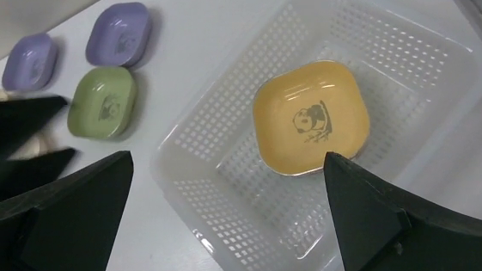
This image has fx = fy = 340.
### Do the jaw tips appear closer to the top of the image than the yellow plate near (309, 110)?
no

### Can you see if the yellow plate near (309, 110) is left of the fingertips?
no

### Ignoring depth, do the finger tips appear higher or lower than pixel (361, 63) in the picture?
lower

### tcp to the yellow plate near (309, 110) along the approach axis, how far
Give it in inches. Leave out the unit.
8.7

